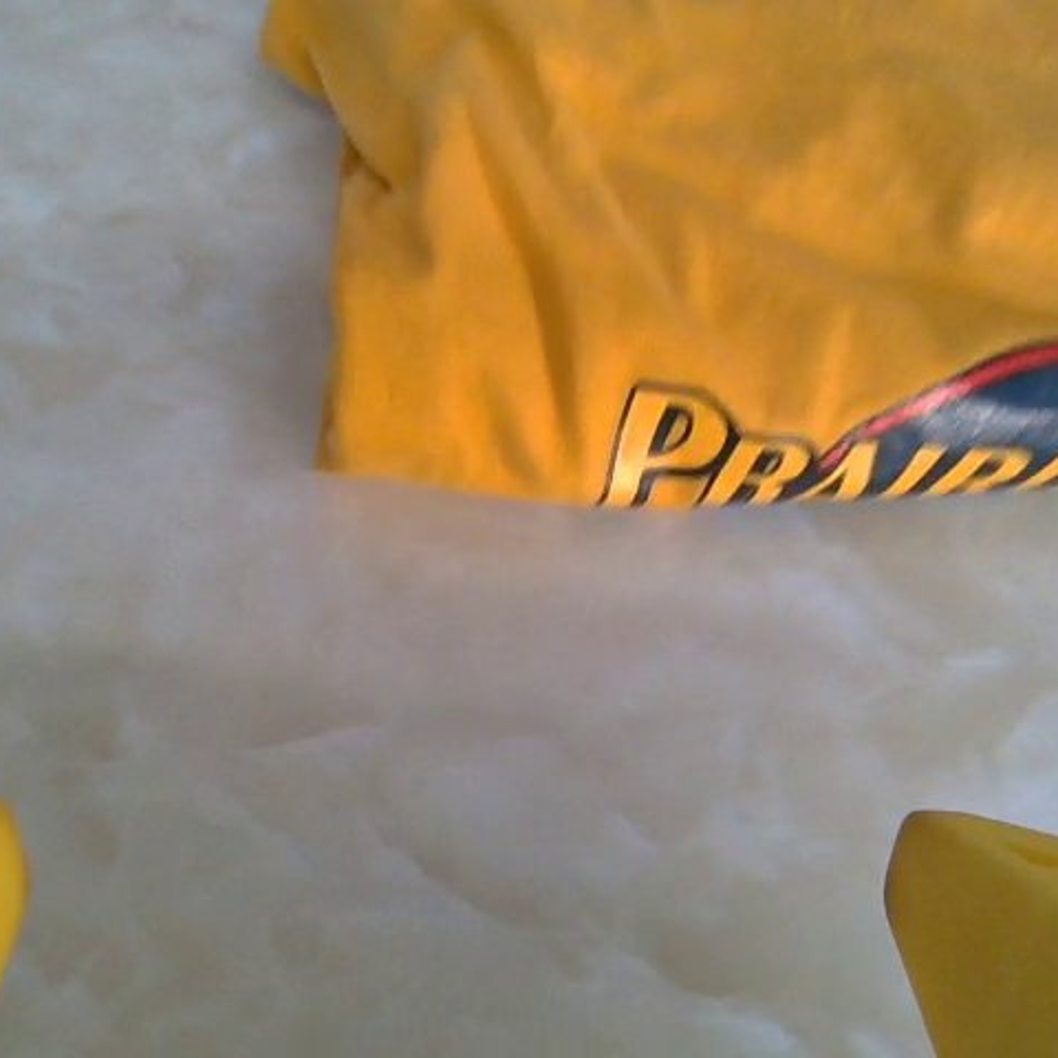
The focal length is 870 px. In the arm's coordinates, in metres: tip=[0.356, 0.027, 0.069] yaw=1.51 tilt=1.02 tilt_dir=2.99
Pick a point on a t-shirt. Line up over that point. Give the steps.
T-shirt: at (750, 243)
Where the gripper would land: (407, 923)
Error right in the picture ≈ 0.055 m
Error up in the picture ≈ 0.109 m
Picture right, in the arm's axes = (cos(yaw), sin(yaw)) = (cos(1.51), sin(1.51)) = (0.061, 0.998)
Picture up, in the arm's axes = (-sin(yaw), cos(yaw)) = (-0.998, 0.061)
Move = error right × picture right + error up × picture up = 0.055 × (0.061, 0.998) + 0.109 × (-0.998, 0.061) = (-0.105, 0.062) m
New position = tip + move = (0.356, 0.027) + (-0.105, 0.062) = (0.251, 0.089) m
Distance to move = √((-0.105)² + 0.062²) = 0.122 m
Lined up before the move (within 0.02 m)? 0.122 ≥ 0.02, so no
